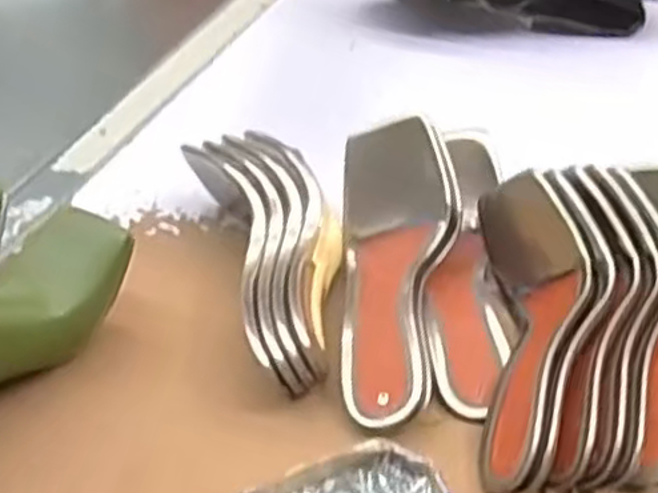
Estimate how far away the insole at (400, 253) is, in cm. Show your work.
Edges: (404, 118), (398, 426)
True size ≈ 19.7 cm
Size in pixels = √((404 − 398)² + (426 − 118)²) = 308 px
Focal length ≈ 880 px
Depth = focal length × true size ÷ size in pixels = 880 × 19.7 ÷ 308 = 56.3 cm
